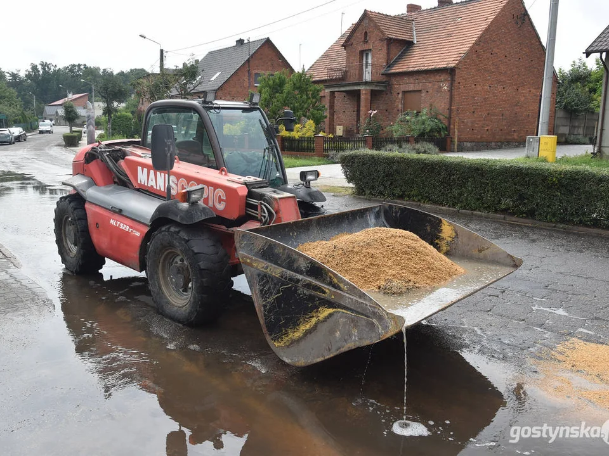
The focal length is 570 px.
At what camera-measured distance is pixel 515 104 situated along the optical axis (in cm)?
3240

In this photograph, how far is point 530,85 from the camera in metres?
33.2

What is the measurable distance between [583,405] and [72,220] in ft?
19.7

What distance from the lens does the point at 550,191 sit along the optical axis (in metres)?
11.3

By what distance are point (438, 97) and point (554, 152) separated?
14591 mm

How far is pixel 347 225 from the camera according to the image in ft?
19.6

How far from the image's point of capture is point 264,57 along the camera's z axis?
158 ft

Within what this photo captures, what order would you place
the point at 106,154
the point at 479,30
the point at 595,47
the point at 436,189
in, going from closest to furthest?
the point at 106,154
the point at 436,189
the point at 595,47
the point at 479,30

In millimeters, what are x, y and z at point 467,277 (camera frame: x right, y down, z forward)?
(1471, 450, 5183)

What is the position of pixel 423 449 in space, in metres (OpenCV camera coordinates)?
(0.77, 1.43, 3.69)

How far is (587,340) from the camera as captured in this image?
555cm

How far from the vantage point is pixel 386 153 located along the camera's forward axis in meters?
14.9

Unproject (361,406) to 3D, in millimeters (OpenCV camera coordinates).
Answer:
(423, 1320, 4210)

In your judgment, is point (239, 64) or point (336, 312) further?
point (239, 64)

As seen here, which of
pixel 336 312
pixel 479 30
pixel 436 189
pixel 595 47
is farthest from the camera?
pixel 479 30

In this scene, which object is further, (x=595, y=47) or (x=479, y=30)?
(x=479, y=30)

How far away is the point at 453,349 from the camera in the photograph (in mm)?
5307

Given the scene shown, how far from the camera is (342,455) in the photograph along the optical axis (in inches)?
142

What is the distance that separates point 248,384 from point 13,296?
3585mm

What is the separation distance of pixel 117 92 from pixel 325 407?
153ft

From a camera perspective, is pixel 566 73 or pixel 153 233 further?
pixel 566 73

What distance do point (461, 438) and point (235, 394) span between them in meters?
1.67

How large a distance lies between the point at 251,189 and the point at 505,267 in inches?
101
